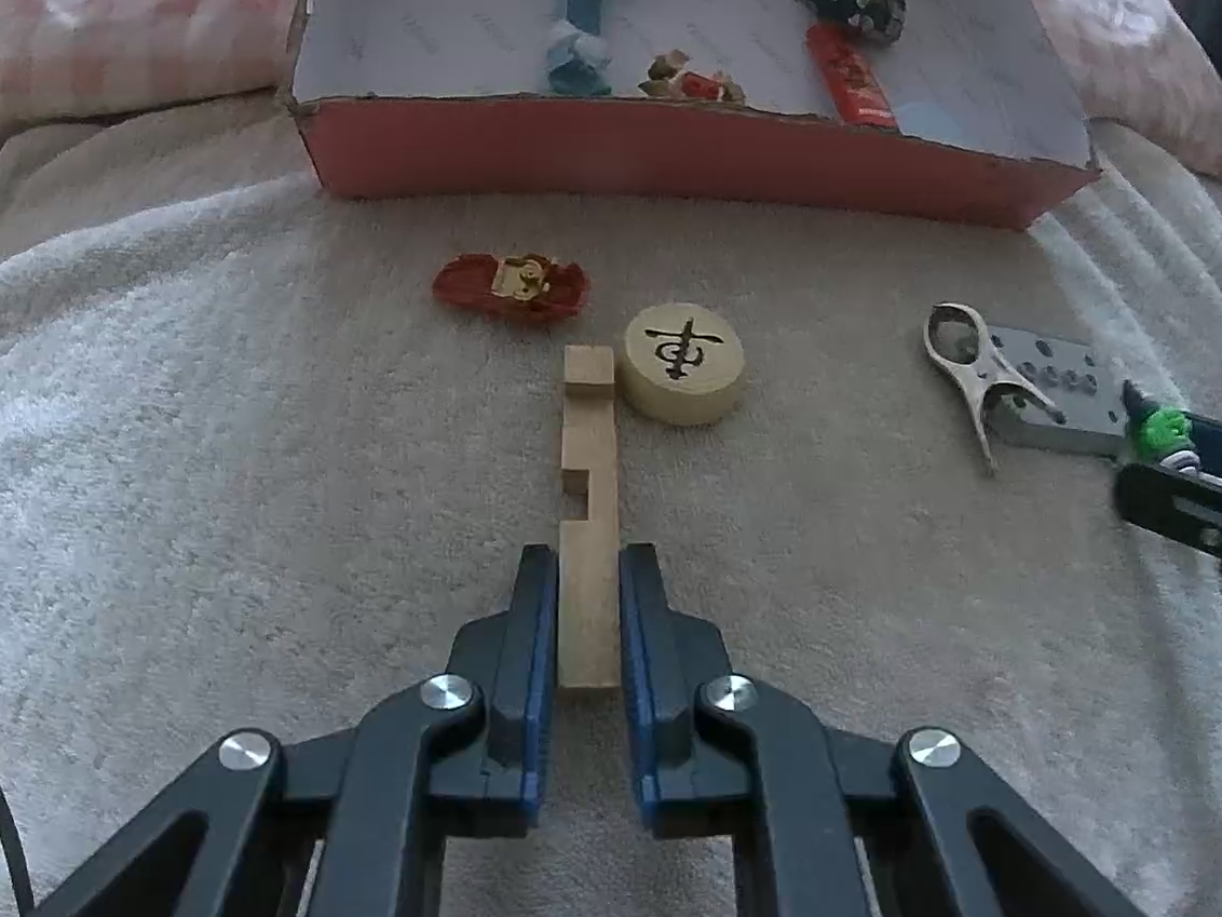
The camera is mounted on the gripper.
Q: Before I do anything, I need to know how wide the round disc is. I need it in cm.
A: 3.0 centimetres.
